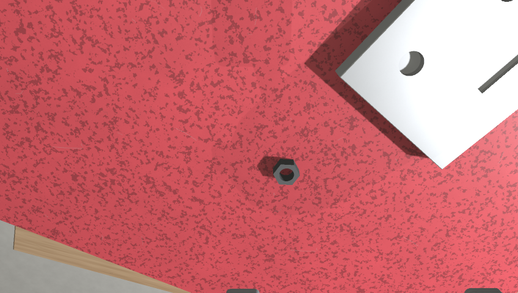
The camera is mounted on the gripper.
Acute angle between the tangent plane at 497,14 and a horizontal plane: 0 deg
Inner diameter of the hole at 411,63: 1.7 centimetres
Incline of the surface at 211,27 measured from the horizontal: 0 deg
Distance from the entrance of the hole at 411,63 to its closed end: 0.6 centimetres
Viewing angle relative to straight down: 26 deg
